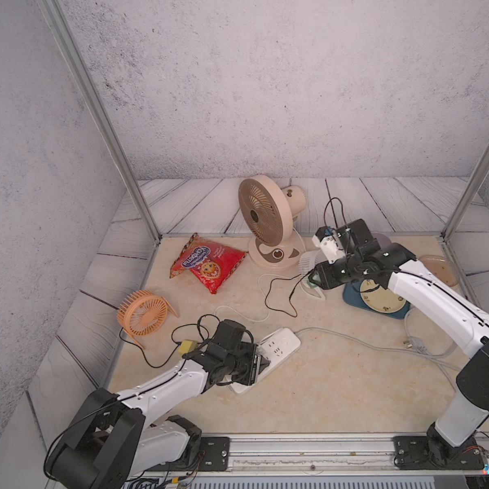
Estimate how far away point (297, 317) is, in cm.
98.3
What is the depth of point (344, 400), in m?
0.83
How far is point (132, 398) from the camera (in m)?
0.47
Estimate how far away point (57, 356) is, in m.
0.73
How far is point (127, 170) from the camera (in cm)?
102.5
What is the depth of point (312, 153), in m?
1.01
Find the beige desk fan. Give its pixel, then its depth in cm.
(269, 210), 92.6 cm
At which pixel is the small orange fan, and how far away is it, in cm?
(142, 313), 89.5 cm
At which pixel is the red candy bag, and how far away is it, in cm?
(212, 263), 106.3 cm
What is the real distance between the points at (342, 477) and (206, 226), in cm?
94.3
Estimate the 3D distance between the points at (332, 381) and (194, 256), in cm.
60.2
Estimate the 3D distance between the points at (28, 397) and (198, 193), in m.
0.74
